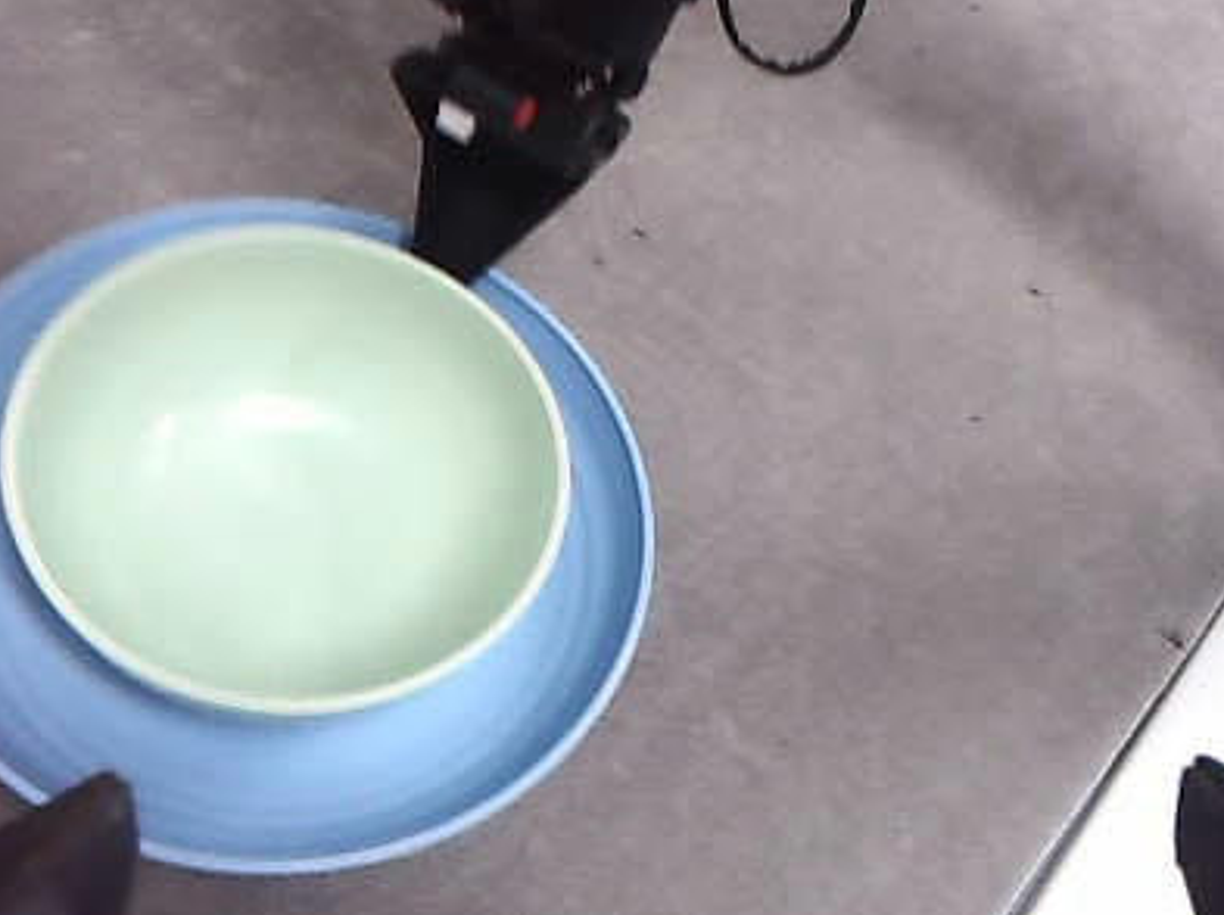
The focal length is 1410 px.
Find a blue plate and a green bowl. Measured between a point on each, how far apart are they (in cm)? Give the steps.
Blue plate: at (241, 792), depth ≈ 37.6 cm
Green bowl: at (288, 449), depth ≈ 43.2 cm
Offset in the image plane ≈ 9.2 cm
Depth offset = 43.2 − 37.6 = 5.6 cm
Distance = √(offset in the image plane² + depth offset²) = √(9.2² + 5.6²) = 10.8 cm
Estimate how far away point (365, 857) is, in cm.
36.8
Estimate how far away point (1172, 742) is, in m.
0.468
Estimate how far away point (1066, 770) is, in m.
0.454
